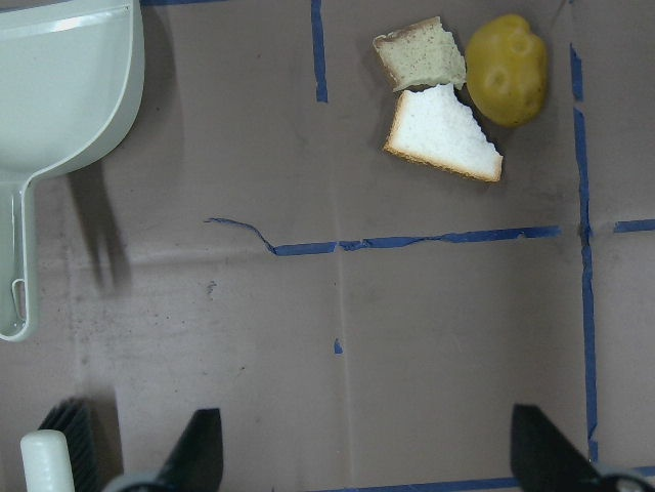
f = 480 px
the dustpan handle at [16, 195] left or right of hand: left
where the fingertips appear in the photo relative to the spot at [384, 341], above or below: below
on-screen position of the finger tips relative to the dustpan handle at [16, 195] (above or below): below
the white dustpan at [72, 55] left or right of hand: left
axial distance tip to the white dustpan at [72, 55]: 29.8 cm
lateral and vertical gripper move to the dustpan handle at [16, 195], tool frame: left: 26.3 cm, up: 7.4 cm
